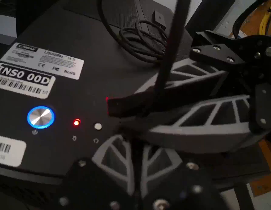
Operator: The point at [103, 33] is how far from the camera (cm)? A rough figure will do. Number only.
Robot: 20
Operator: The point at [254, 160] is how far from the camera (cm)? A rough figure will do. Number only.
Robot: 17
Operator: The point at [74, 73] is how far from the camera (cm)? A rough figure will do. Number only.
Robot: 13
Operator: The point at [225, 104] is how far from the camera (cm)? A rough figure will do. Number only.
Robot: 8
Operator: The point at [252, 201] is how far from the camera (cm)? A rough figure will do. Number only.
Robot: 82
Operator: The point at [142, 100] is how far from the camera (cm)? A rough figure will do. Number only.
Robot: 8
